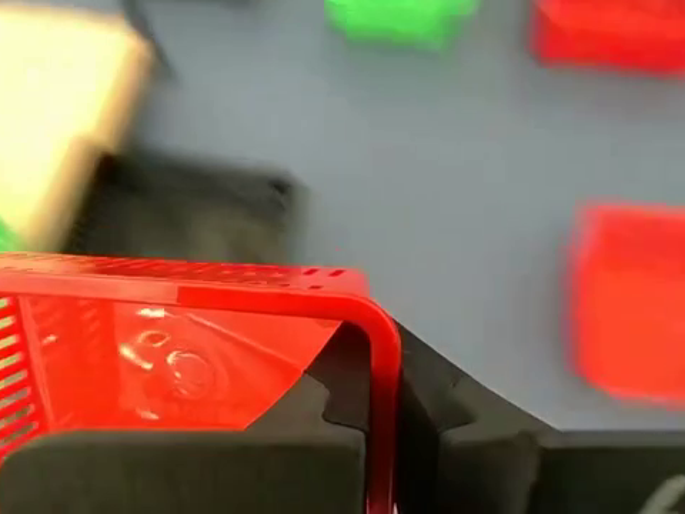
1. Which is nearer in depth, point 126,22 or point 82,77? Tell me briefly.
point 82,77
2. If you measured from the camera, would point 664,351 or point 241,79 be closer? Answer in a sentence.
The nearer one is point 664,351.
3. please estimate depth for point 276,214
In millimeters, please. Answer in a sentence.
It's roughly 348 millimetres from the lens.
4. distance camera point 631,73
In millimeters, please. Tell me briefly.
Somewhere near 403 millimetres.
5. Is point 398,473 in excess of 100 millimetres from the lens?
No.
